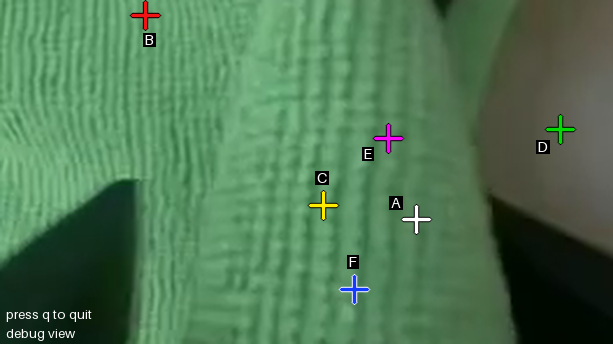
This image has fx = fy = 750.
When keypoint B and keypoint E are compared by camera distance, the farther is keypoint B.
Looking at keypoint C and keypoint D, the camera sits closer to keypoint C.
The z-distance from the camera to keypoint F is 7 centimetres.
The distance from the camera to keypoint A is 7 centimetres.
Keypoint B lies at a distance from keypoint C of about 8 centimetres.
